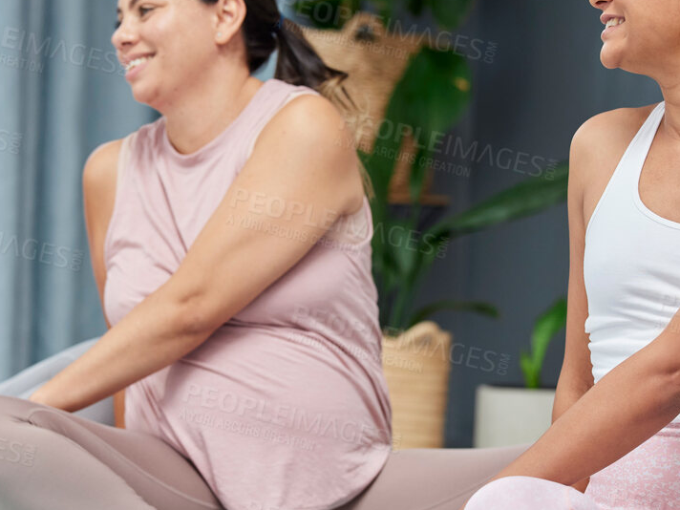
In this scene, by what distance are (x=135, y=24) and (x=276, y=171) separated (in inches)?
13.1

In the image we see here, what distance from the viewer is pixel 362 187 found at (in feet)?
12.7

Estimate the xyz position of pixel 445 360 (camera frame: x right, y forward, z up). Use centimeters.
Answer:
(22, 724, -22)

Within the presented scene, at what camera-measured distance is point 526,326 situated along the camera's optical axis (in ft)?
27.1

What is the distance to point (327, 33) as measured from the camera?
7.46 m

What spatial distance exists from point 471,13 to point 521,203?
4.89ft

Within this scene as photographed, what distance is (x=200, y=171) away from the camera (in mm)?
3931

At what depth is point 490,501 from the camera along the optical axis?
8.24 ft

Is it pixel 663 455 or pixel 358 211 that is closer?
pixel 663 455

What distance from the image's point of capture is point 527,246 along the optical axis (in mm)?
8274

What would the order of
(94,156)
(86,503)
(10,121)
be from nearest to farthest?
(86,503) → (94,156) → (10,121)

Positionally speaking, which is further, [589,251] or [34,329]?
[34,329]

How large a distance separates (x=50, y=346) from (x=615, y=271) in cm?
485

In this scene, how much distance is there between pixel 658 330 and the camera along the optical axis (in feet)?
9.52

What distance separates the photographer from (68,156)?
25.2 ft

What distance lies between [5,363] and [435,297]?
1414mm

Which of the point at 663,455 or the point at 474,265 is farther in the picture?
the point at 474,265

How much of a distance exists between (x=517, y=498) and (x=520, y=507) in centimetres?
1

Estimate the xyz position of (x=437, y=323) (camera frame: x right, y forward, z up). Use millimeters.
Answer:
(246, 8642, -172)

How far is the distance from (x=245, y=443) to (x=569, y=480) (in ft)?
3.32

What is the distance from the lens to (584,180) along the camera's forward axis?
10.3 feet

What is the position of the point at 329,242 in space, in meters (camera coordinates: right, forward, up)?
(-0.01, 3.84, 0.01)

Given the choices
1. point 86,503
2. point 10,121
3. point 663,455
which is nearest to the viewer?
point 663,455
